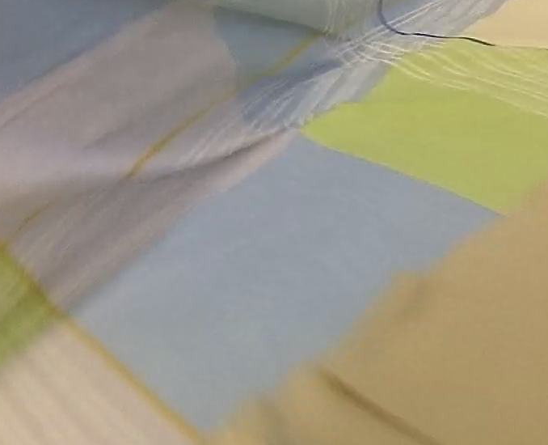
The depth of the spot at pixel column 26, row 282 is 26.7 cm.
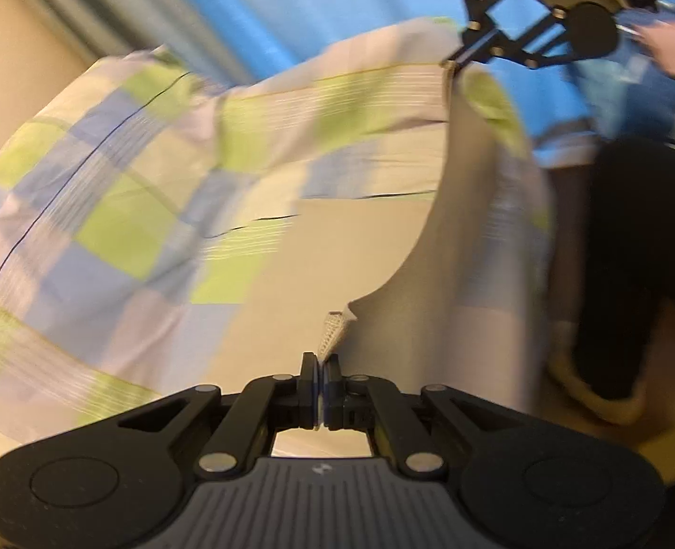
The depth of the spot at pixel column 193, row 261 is 62.4 cm.
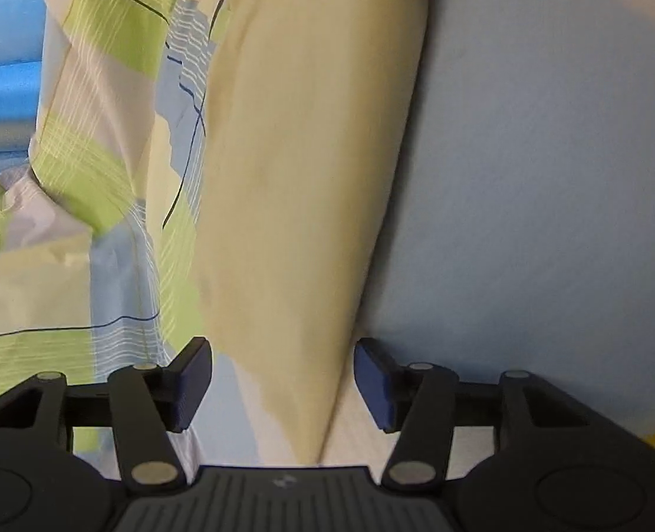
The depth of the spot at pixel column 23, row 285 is 47.7 cm.
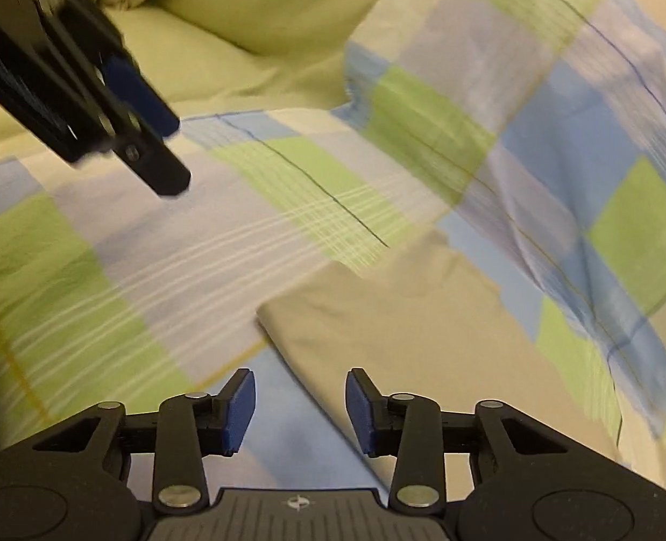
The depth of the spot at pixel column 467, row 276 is 39.7 cm.
